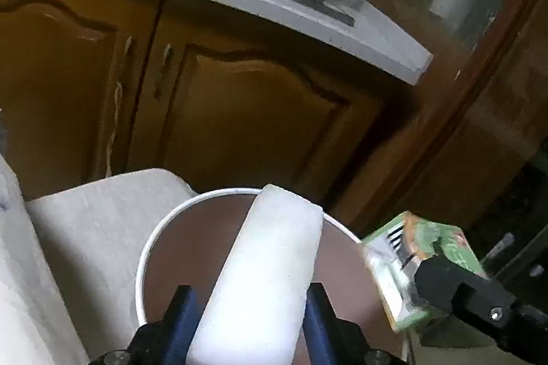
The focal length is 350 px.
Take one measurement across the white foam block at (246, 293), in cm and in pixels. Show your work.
True span ≈ 2.8 cm
Opposite edges: (216, 282), (302, 315)
Span in the image = √((302 - 216)² + (315 - 282)²) = 92 px
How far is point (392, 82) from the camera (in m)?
0.600
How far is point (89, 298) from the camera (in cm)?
40.7
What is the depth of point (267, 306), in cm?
10.2
